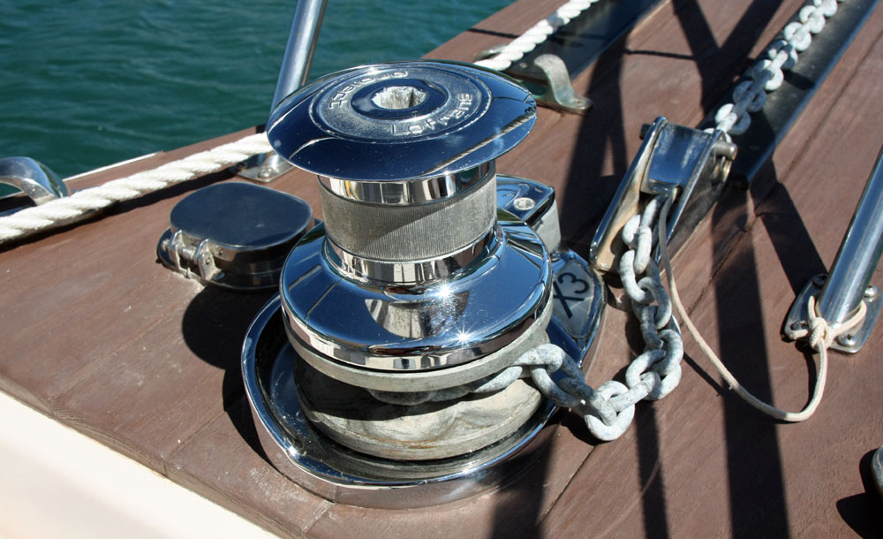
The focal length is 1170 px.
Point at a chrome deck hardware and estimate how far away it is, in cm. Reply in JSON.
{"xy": [412, 287], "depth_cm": 72.0}
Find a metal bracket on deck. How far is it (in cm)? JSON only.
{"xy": [666, 175], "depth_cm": 91.9}
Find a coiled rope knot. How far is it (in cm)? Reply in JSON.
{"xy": [826, 330], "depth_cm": 85.2}
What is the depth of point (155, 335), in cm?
90.8
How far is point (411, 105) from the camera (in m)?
0.715
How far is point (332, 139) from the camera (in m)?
0.685
